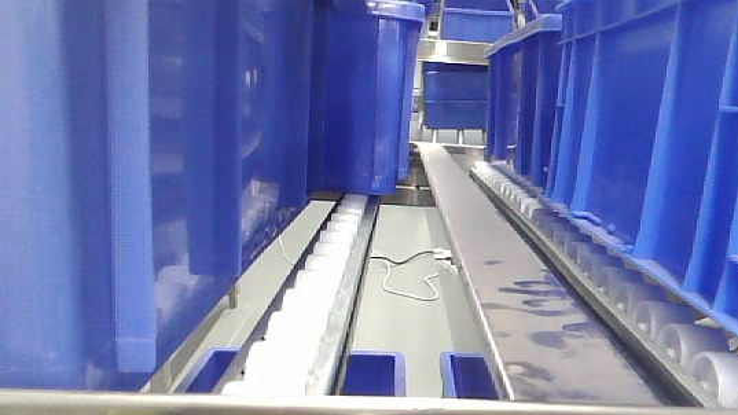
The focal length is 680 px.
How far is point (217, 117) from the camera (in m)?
0.269
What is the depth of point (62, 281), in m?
0.182
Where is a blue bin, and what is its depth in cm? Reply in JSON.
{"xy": [364, 70], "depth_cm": 59.0}
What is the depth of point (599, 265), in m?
0.386
